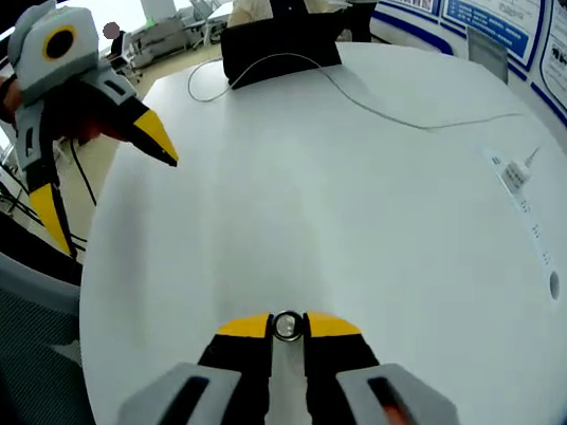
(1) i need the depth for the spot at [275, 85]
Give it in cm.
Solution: 33.5cm.
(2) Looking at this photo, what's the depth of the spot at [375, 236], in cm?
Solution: 18.3cm, roughly.
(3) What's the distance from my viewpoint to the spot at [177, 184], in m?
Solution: Somewhere near 0.237m.
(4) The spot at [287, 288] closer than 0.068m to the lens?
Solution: No
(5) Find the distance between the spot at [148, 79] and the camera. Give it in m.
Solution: 2.486m from the camera.
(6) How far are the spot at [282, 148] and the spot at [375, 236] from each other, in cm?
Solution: Straight line: 14.1cm.
